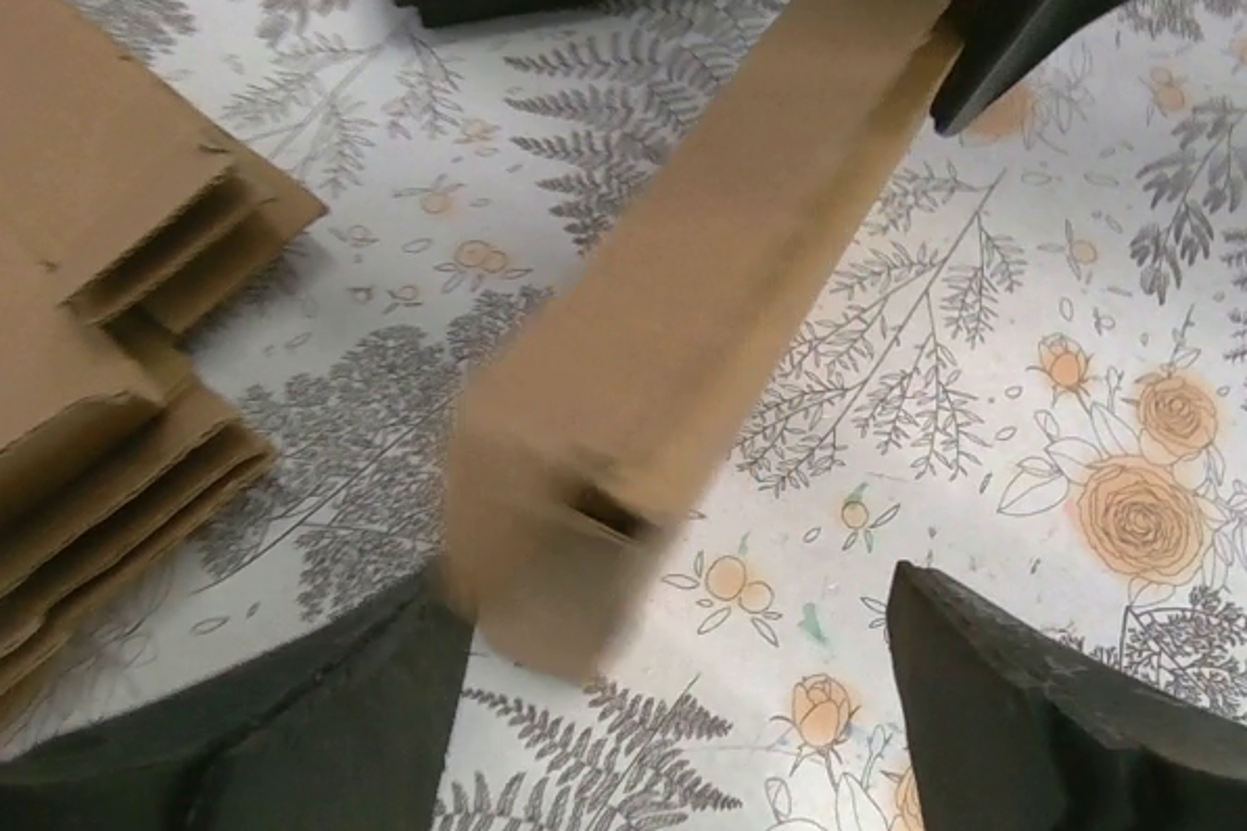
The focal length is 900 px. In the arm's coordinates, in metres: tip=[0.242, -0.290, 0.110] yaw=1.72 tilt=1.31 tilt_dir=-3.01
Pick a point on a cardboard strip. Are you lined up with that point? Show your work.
Cardboard strip: pixel (675, 320)
Where the gripper would land if it went straight down: (688, 588)
Offset right in the picture: about -0.005 m
Offset up in the picture: about 0.022 m
Picture right, in the arm's axes = (cos(yaw), sin(yaw)) = (cos(1.72), sin(1.72)) = (-0.149, 0.989)
Picture up, in the arm's axes = (-sin(yaw), cos(yaw)) = (-0.989, -0.149)
Move = offset right * picture right + offset up * picture up = -0.005 * (-0.149, 0.989) + 0.022 * (-0.989, -0.149) = (-0.021, -0.008) m
New position = tip + move = (0.242, -0.290) + (-0.021, -0.008) = (0.221, -0.298) m
Length of the move = sqrt((-0.021)^2 + (-0.008)^2) = 0.022 m
Lined up (within 0.02 m)? 0.022 >= 0.02, so no
